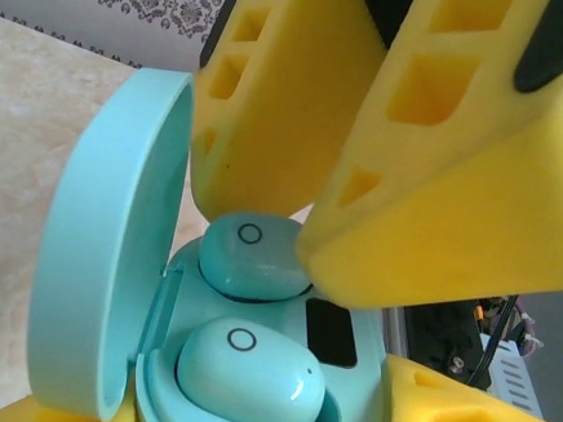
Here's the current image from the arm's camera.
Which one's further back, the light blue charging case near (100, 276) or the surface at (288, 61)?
surface at (288, 61)

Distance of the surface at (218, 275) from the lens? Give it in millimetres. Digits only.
86

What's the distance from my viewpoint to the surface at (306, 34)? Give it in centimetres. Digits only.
10.1

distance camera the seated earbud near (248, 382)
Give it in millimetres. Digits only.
67

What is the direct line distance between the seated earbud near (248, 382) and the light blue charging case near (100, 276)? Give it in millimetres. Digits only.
25

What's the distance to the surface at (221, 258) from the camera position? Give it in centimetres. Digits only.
8.6

